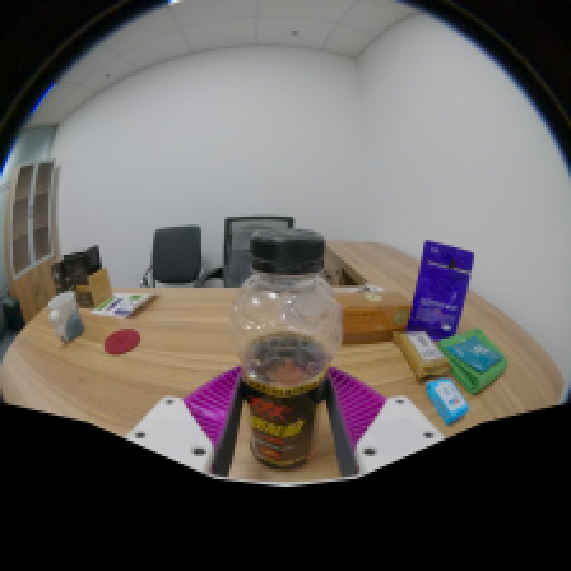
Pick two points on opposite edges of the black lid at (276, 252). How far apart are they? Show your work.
Actual size: about 3.7 cm
Opposite edges: (251, 252), (322, 252)
Apparent size = 322 - 251 = 71 px
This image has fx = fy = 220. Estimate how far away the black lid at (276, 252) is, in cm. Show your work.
Distance = focal length * actual size / apparent size = 220 * 3.7 / 71 = 11.5 cm
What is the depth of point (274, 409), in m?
0.13
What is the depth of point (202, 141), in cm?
136.9
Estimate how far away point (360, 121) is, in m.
1.40
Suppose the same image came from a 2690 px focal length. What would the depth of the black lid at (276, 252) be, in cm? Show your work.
Distance = focal length * actual size / apparent size = 2690 * 3.7 / 71 = 140.2 cm
